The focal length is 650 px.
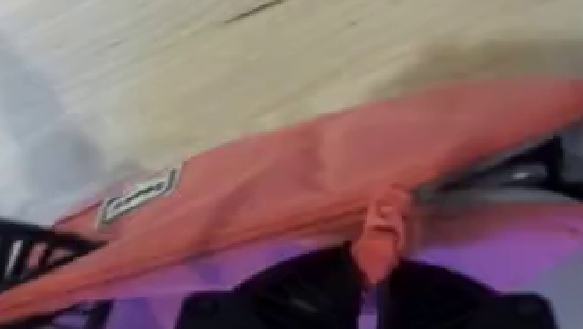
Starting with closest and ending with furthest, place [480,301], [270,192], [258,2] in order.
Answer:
[480,301], [270,192], [258,2]

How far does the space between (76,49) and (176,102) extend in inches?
2.24

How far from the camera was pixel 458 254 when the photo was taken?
0.636 ft

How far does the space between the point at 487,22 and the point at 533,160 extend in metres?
0.077

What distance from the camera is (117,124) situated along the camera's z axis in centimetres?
32.1

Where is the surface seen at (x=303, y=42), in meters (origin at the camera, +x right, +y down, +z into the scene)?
(0.006, -0.054, 0.295)

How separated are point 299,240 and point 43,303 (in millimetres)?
83

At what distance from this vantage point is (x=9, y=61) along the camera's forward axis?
337 millimetres

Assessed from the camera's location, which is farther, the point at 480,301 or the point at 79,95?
the point at 79,95

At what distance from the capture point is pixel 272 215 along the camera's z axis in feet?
0.636

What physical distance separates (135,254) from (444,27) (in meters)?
0.158

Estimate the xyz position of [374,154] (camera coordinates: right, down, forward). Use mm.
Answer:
(25, -3, 195)

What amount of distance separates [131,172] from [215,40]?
0.074 m

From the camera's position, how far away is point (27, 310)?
8.24 inches

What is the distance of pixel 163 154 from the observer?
314 millimetres

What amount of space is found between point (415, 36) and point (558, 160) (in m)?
0.087

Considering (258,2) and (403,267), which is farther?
(258,2)

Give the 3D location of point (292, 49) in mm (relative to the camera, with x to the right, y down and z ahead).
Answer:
(1, -51, 297)

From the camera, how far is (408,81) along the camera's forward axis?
0.282 m

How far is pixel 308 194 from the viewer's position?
19.4cm

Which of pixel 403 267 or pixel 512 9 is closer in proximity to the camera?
pixel 403 267

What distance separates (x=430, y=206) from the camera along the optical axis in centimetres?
19.1

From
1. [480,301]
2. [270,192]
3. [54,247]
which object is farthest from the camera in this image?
[54,247]
